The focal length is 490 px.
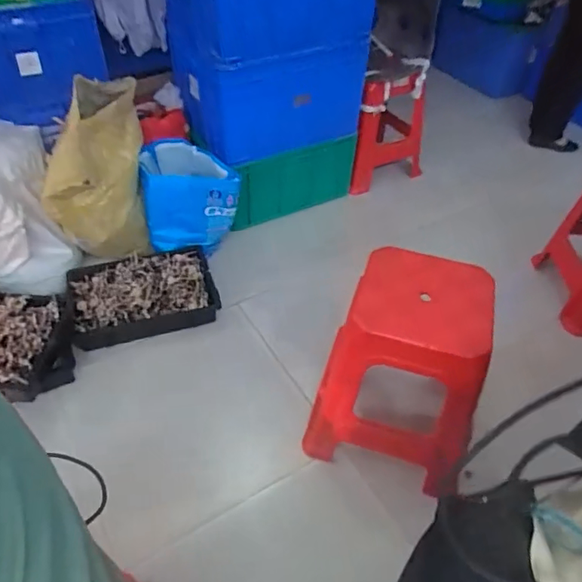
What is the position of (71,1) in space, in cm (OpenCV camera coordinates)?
(-63.0, -83.4, 141.7)

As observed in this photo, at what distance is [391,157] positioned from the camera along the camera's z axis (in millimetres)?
2145

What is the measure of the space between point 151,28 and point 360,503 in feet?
5.038

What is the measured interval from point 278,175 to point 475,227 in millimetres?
857

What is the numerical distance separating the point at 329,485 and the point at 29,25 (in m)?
1.499

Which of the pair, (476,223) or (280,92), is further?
(476,223)

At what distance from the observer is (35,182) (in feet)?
4.836

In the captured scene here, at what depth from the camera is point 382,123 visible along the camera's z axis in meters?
2.065

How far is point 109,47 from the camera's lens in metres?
1.585

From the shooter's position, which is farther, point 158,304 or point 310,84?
point 310,84

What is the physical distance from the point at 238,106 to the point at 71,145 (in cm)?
59.8

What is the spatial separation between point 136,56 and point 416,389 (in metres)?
1.388

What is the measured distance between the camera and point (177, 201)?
1.599m

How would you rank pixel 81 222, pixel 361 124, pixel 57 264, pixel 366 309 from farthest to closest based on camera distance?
1. pixel 361 124
2. pixel 57 264
3. pixel 81 222
4. pixel 366 309

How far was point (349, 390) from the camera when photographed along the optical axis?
109.8 cm

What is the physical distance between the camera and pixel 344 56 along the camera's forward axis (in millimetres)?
1629

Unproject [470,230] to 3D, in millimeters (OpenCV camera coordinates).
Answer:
(729, -247, 2005)

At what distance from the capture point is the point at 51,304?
131.3 cm

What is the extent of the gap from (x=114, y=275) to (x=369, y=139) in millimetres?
1192

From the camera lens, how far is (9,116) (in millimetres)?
1510

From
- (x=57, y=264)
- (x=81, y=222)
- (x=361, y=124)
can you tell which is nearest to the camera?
(x=81, y=222)

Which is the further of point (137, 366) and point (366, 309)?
point (137, 366)

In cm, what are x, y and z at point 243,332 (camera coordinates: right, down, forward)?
(-14.7, 12.8, 153.3)
